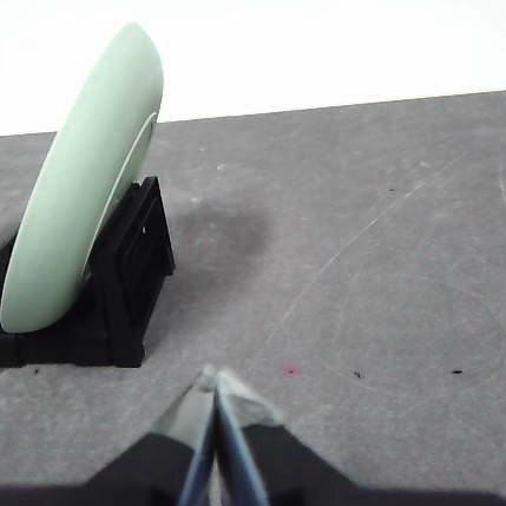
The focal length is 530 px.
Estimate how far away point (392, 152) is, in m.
0.569
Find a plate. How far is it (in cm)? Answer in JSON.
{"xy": [96, 153], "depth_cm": 24.5}
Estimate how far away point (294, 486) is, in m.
0.079
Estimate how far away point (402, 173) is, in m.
0.522
